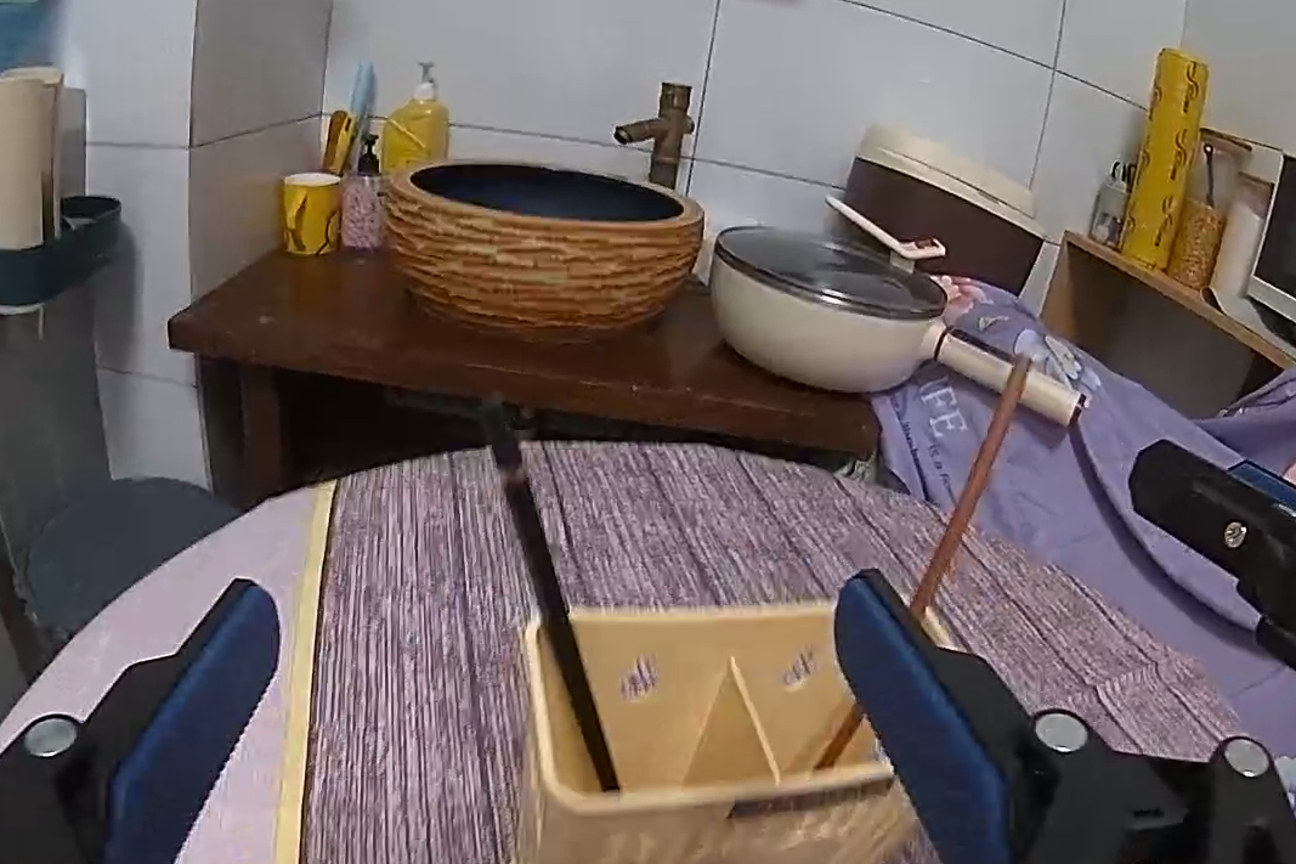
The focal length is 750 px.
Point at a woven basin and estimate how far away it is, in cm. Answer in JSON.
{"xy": [509, 249], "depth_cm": 73.1}
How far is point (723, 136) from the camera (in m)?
1.082
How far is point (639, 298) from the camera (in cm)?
80.2
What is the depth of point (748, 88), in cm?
104.9
